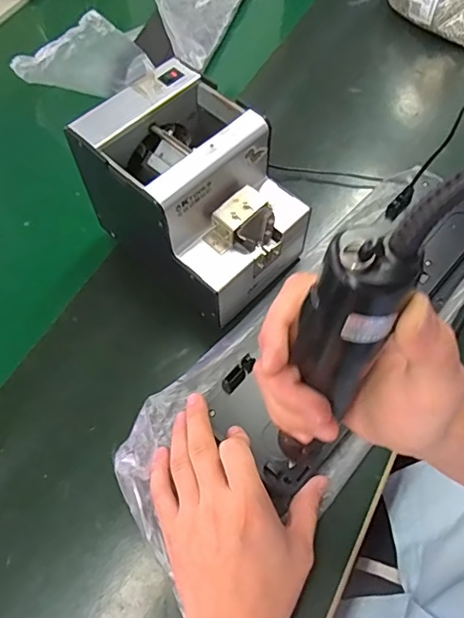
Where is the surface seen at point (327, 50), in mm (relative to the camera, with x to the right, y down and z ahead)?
(145, -392, 752)

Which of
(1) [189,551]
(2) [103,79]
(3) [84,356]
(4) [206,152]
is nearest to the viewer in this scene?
(1) [189,551]

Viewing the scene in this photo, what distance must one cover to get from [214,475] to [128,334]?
179mm

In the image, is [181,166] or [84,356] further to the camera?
[84,356]

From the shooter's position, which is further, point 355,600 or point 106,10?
point 106,10

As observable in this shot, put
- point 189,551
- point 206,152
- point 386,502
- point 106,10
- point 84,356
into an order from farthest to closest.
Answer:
point 106,10, point 386,502, point 84,356, point 206,152, point 189,551

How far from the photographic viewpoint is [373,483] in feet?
1.363

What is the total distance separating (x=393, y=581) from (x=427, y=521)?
73 mm

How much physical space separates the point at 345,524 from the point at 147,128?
37.4 centimetres

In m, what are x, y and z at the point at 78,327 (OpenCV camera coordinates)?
(-0.151, 0.018, 0.486)

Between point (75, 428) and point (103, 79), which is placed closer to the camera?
point (75, 428)

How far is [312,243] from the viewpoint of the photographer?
0.541 meters

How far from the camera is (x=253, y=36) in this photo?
79.5 cm

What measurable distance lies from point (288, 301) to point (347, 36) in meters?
0.656

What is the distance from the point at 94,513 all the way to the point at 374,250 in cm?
33.7

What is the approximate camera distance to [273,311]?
0.255 m

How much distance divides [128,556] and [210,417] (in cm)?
12.7

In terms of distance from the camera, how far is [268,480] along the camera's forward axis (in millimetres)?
403

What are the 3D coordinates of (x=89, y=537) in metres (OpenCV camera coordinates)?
(-0.115, 0.185, 0.402)

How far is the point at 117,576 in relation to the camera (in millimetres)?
388

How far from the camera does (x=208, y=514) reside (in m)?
0.363

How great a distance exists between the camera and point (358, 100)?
61.6 cm

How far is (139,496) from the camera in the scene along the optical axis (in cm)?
39.3
